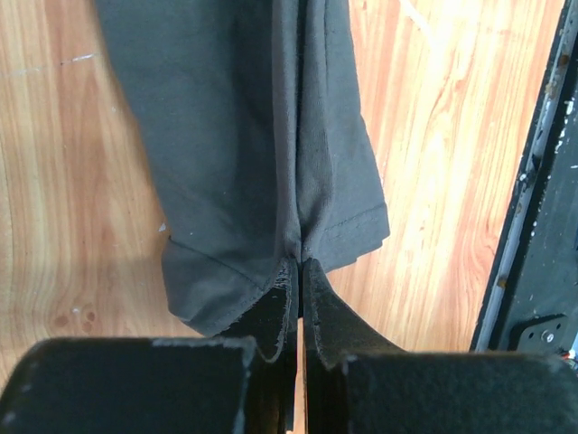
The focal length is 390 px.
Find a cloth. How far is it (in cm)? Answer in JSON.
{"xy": [235, 70], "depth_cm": 16.3}
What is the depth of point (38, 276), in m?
0.158
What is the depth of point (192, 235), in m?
0.180
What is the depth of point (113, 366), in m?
0.033
